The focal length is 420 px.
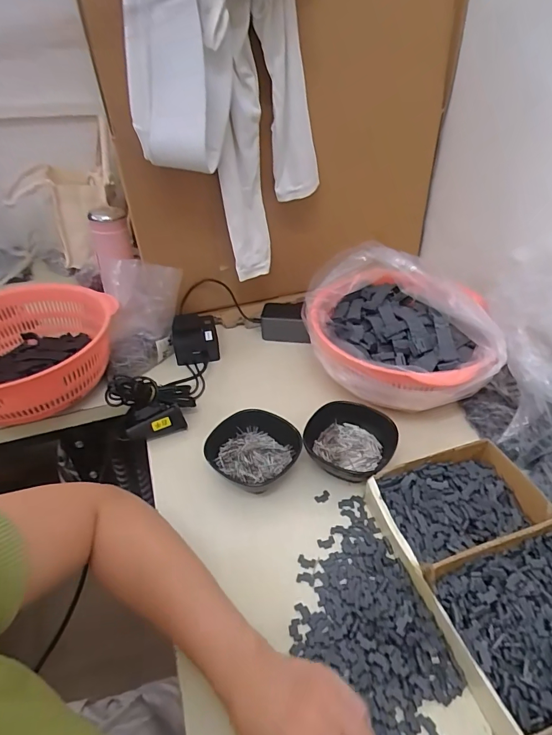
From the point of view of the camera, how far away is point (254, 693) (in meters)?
0.29

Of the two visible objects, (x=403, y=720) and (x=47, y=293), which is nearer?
(x=403, y=720)

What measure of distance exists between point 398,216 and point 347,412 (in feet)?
2.21

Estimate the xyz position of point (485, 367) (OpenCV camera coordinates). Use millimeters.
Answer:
(251, 0, 504)

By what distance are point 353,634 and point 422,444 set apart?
26.6cm

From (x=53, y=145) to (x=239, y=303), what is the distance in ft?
1.75

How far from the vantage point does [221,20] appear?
1.525ft

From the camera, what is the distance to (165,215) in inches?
24.48

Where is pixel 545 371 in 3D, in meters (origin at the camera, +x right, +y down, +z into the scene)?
(0.290, 0.004, 0.452)

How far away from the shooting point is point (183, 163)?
536 mm

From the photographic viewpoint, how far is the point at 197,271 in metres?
0.71

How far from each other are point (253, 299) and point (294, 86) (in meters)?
0.34

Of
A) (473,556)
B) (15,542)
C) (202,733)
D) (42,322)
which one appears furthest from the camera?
(42,322)

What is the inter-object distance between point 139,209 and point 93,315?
0.18 m

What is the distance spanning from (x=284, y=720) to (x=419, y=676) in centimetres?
13.8

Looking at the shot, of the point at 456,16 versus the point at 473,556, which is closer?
the point at 473,556

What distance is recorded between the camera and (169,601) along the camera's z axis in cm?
33.9

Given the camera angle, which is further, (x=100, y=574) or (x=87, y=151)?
(x=87, y=151)

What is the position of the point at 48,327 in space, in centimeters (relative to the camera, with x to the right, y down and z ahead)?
(-38.4, -6.8, 71.0)

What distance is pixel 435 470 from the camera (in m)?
0.49

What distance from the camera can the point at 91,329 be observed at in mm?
693

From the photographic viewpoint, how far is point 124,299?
661 mm

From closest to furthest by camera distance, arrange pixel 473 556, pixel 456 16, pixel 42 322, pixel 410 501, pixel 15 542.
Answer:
pixel 15 542 < pixel 473 556 < pixel 410 501 < pixel 456 16 < pixel 42 322
